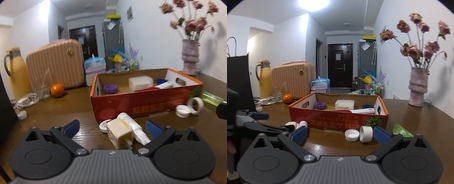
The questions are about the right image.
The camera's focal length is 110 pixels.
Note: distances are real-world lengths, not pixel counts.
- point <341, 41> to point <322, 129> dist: 16ft
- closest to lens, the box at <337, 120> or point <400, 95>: the box at <337, 120>
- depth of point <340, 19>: 9ft
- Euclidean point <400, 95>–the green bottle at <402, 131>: 4ft
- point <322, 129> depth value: 1ft
